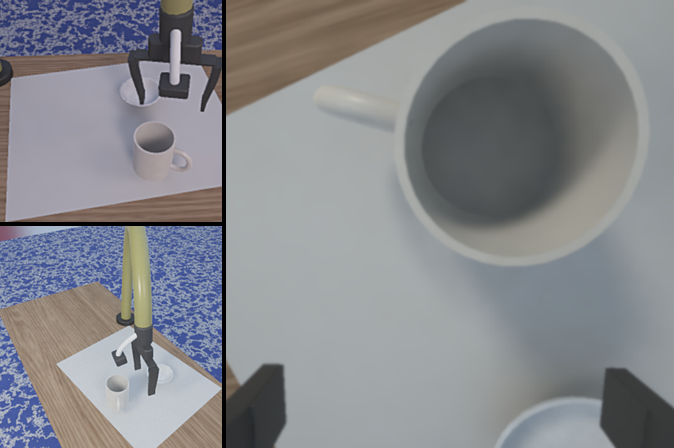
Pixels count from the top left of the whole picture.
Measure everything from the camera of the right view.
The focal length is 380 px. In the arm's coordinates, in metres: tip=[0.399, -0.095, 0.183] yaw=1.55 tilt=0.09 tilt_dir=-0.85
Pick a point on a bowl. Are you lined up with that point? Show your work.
Bowl: pixel (558, 445)
Going straight down, the gripper lands at: (445, 293)
Error right in the image ≈ 0.070 m
Error up in the image ≈ -0.092 m
Image right, in the arm's axes = (cos(yaw), sin(yaw)) = (cos(1.55), sin(1.55)) = (0.021, 1.000)
Image up, in the arm's axes = (-sin(yaw), cos(yaw)) = (-1.000, 0.021)
Move = error right × image right + error up × image up = 0.070 × (0.021, 1.000) + (-0.092) × (-1.000, 0.021) = (0.093, 0.068) m
New position = tip + move = (0.399, -0.095) + (0.093, 0.068) = (0.492, -0.027) m
Distance to move = √(0.093² + 0.068²) = 0.115 m
Lined up (within 0.02 m)? 0.115 ≥ 0.02, so no
